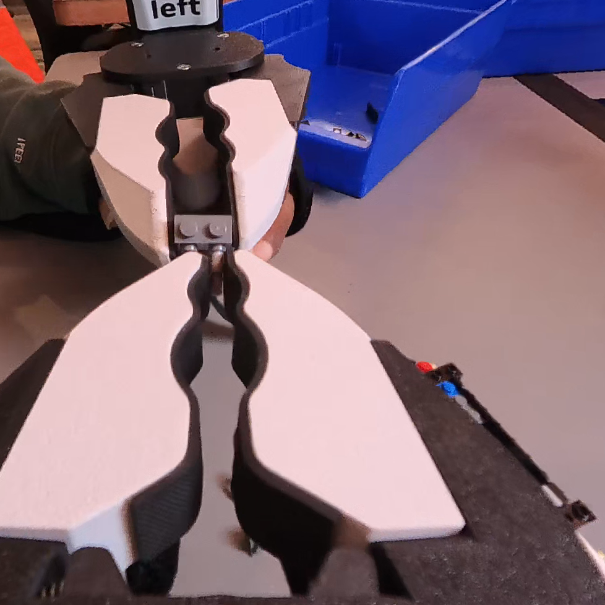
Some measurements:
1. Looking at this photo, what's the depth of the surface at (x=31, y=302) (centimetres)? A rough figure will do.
Around 30 centimetres
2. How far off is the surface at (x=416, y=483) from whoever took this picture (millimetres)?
Around 74 millimetres
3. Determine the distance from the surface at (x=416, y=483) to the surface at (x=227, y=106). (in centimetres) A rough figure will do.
Around 15 centimetres
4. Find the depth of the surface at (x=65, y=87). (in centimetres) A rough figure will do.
Around 30 centimetres
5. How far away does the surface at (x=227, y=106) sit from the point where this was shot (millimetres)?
Around 176 millimetres
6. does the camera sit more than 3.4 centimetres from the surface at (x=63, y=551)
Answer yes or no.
Yes
